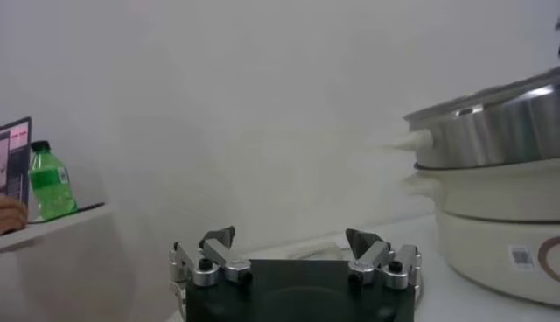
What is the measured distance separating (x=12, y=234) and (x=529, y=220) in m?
0.72

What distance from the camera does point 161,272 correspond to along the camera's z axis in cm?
78.1

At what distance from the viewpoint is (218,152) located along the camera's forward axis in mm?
711

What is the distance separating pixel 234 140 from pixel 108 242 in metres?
0.47

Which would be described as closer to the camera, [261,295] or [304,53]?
[261,295]

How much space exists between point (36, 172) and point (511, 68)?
3.270 feet

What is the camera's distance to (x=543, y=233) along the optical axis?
0.884 feet

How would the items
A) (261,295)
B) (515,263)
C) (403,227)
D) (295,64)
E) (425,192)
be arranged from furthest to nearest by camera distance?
1. (295,64)
2. (403,227)
3. (425,192)
4. (515,263)
5. (261,295)

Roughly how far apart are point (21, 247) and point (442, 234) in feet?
2.31

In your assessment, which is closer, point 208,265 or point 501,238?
point 208,265

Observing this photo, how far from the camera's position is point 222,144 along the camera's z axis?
2.319ft

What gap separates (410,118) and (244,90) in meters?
0.42

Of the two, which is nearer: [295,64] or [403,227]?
[403,227]

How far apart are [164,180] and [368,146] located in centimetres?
51.7

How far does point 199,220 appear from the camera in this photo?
2.431 ft

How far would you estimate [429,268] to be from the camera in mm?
408

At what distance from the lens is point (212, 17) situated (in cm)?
68.1

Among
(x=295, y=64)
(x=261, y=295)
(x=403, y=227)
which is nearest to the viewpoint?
(x=261, y=295)

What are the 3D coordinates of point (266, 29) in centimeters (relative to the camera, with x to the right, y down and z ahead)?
(-3.5, -30.7, 66.4)

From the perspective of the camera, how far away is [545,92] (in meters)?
0.26

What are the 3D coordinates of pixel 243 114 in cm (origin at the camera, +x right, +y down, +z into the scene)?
(-9.1, -11.5, 69.1)

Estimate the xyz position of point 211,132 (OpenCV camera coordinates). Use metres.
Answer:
(-0.173, -0.073, 0.709)

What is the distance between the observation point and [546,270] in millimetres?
270
